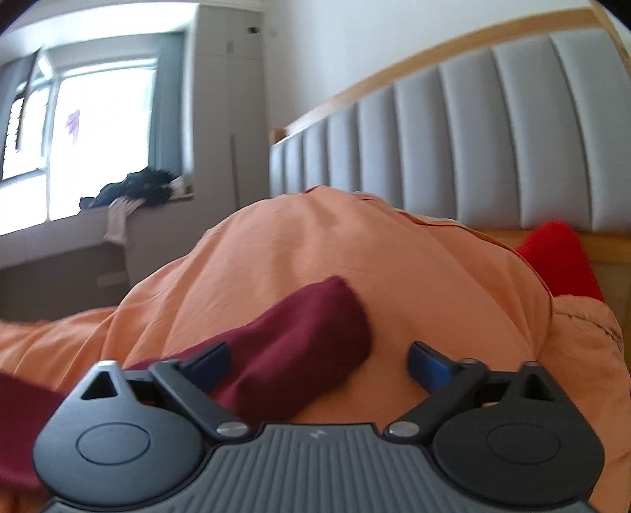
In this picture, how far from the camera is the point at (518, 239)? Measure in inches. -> Close to 19.5 inches.
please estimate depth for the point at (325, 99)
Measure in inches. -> Around 50.9 inches.
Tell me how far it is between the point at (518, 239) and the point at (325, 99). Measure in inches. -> roughly 47.2 inches
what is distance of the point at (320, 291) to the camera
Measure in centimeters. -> Maybe 16.1 centimeters.
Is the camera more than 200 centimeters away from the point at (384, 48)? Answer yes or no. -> no
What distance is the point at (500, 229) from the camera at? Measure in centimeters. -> Around 53.1 centimeters.
